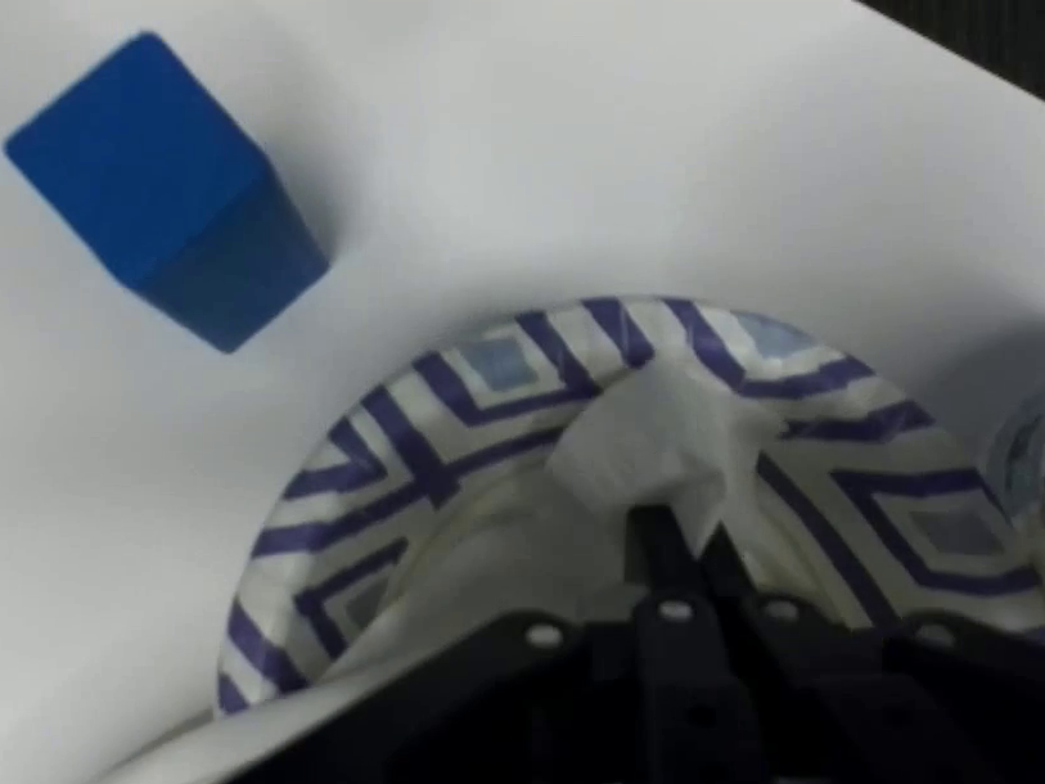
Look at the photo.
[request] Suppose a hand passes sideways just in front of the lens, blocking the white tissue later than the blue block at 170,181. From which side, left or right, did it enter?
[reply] left
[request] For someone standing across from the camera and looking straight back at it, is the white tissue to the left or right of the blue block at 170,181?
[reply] left
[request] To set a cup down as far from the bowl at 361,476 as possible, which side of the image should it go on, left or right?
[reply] right
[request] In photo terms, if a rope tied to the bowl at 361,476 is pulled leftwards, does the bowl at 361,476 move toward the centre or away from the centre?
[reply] away from the centre
